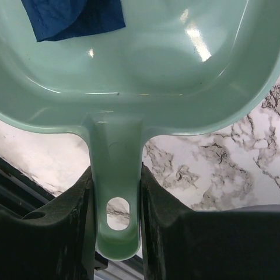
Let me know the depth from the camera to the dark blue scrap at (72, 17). ~10.2 cm
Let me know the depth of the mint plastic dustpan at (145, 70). ~12.6 cm
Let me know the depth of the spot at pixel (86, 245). ~8.7 cm
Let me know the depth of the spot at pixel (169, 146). ~17.8 cm
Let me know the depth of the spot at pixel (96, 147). ~11.1 cm
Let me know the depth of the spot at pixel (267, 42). ~10.0 cm
